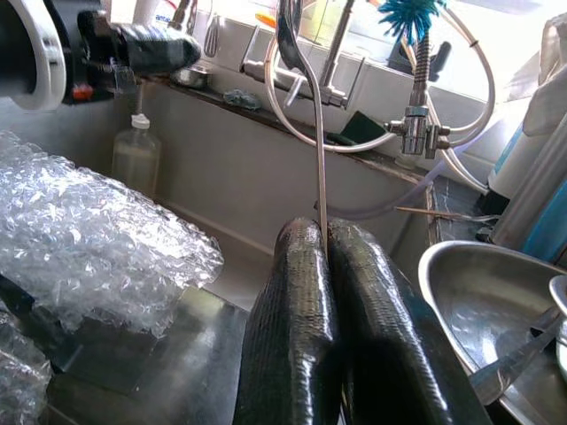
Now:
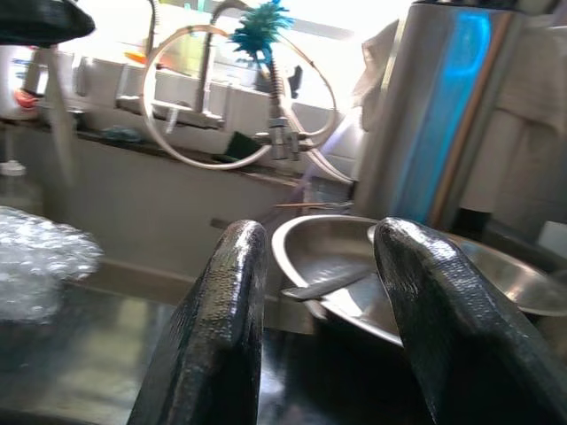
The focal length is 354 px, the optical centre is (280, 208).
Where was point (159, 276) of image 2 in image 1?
[252, 248]
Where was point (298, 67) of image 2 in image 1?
[445, 44]
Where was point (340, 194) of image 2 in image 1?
[468, 202]
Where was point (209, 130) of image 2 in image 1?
[330, 107]
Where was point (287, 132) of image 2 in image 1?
[427, 124]
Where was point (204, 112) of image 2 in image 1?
[329, 86]
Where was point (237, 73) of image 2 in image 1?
[369, 46]
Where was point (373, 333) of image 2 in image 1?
out of view
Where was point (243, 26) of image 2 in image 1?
out of view
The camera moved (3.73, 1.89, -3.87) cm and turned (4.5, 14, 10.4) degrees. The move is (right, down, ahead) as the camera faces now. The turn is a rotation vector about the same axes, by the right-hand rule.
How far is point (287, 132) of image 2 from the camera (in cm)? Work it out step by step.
Match in image 1: (427, 124)
Lens distortion: small
With the camera's turn undone = (427, 124) rotated by (-4.5, -14, -10.4) degrees = (319, 141)
Disparity in x = 319 - 287 = 32 px
Pixels from centre = 319 - 280 = 39 px
Depth = (focal length · move right - pixels from centre · move ahead) / disparity = (354 · 3.73 - 39 · (-3.87)) / 32 = (1320.42 - (-150.93)) / 32 = 1471.35 / 32 = 46.0 cm
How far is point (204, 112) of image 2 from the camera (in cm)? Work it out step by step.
Match in image 1: (329, 86)
Lens distortion: small
With the camera's turn undone = (329, 86) rotated by (-4.5, -14, -10.4) degrees = (222, 117)
Disparity in x = 222 - 204 = 18 px
Pixels from centre = 222 - 280 = -58 px
Depth = (focal length · move right - pixels from centre · move ahead) / disparity = (354 · 3.73 - (-58) · (-3.87)) / 18 = (1320.42 - 224.46) / 18 = 1095.96 / 18 = 60.9 cm
